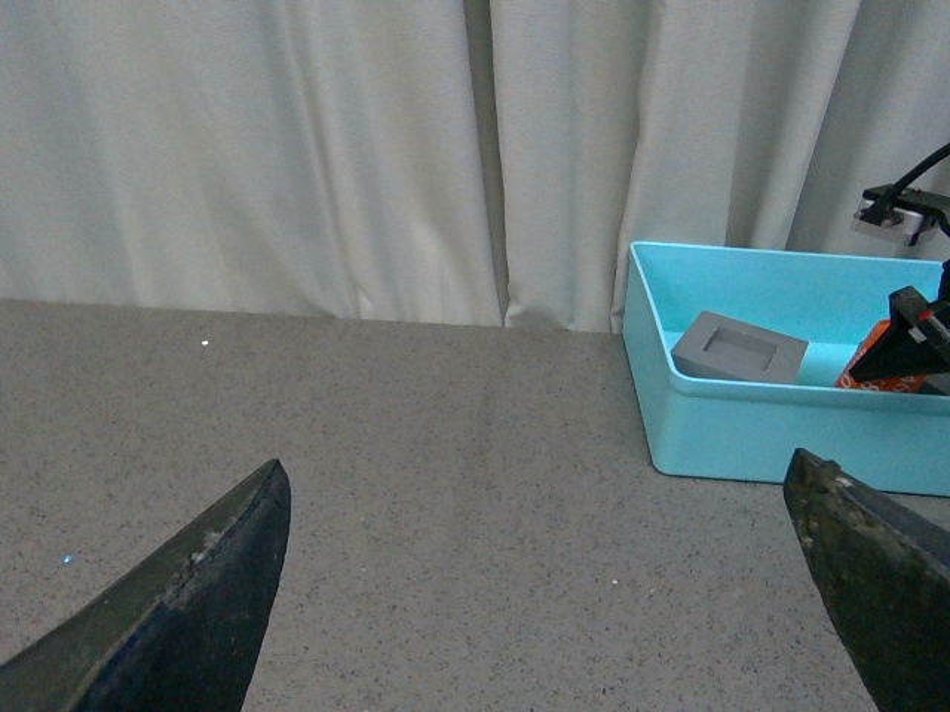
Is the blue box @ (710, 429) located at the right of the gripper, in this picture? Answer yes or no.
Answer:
Yes.
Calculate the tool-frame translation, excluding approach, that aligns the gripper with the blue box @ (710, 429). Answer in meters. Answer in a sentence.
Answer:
Shift 0.165m to the right and 0.192m down.
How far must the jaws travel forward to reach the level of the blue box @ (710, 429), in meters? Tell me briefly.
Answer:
Approximately 0.275m.
